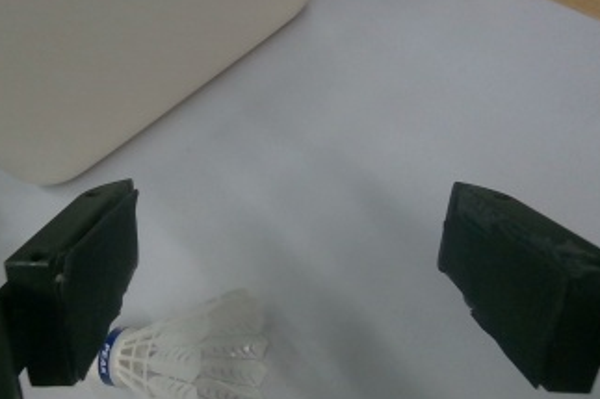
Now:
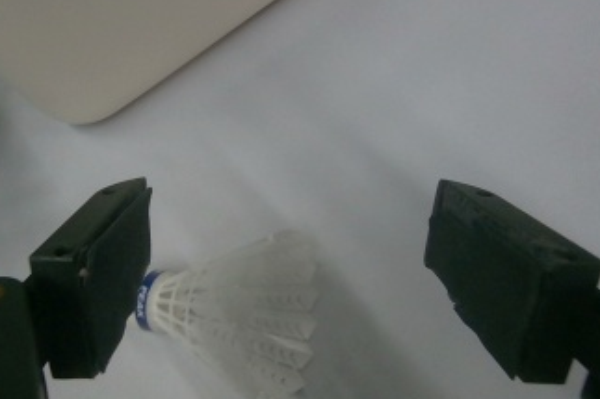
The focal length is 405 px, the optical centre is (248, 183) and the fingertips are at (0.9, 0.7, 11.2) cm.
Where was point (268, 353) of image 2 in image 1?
out of view
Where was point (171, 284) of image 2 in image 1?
[132, 341]
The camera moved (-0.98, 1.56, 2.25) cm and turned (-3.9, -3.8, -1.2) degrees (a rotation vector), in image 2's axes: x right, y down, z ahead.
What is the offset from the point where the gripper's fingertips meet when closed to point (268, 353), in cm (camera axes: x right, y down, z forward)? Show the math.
Match in image 1: out of view, so can't triangulate
Depth ~ 17.1 cm
Right of the camera = (x - centre x) * depth / focal length = (268 - 248) * 17.1 / 405 = 0.8 cm
Down from the camera = (y - centre y) * depth / focal length = (353 - 183) * 17.1 / 405 = 7.2 cm
From the fingertips = (right, down, depth) - fingertips = (0.8, 7.2, 17.1) - (0.9, 0.7, 11.2) = (-0.1, 6.5, 5.9) cm
Between the fingers? no
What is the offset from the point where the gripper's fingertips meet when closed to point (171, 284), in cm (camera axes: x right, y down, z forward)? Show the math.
Match in image 1: (132, 341)
Lens distortion: small
Without the rotation = (132, 341) rotated by (3.9, 3.8, 1.2) degrees = (160, 306)
Shift in y = 306 - 284 = 22 px
Pixels from centre = 306 - 183 = 123 px
Depth = (focal length * move down - pixels from centre * move ahead) / shift = (405 * 1.56 - 123 * 2.25) / 22 = (631.8 - 276.75) / 22 = 355.05 / 22 = 16.1 cm
Right of the camera = (x - centre x) * depth / focal length = (171 - 248) * 16.1 / 405 = -3.1 cm
Down from the camera = (y - centre y) * depth / focal length = (284 - 183) * 16.1 / 405 = 4.0 cm
From the fingertips = (right, down, depth) - fingertips = (-3.1, 4.0, 16.1) - (0.9, 0.7, 11.2) = (-4.0, 3.3, 4.9) cm
Between the fingers? no
